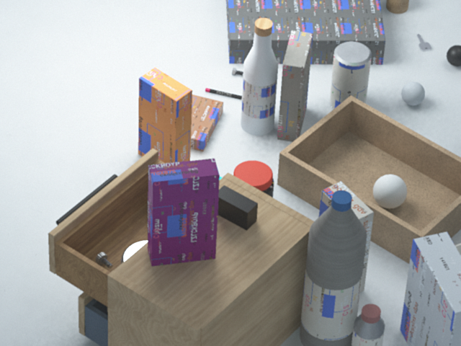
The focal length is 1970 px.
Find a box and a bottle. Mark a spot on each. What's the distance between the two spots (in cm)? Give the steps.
Box: pixel (294, 86), depth ≈ 338.9 cm
Bottle: pixel (369, 327), depth ≈ 305.7 cm
Offset across the image ≈ 40.3 cm
Depth offset = 338.9 - 305.7 = 33.2 cm
Total distance = √(offset across the image² + depth offset²) = √(40.3² + 33.2²) = 52.2 cm
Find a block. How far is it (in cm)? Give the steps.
Location: (237, 207)
Edges: (218, 198), (256, 219)
Apparent size = √((256 - 218)² + (219 - 198)²) = 43 px
Real size ≈ 6.6 cm
Depth = focal length · real size / apparent size = 1970 · 6.6 / 43 = 302.4 cm
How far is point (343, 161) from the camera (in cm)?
344.4
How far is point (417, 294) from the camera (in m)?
3.052
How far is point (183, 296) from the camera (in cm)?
290.6
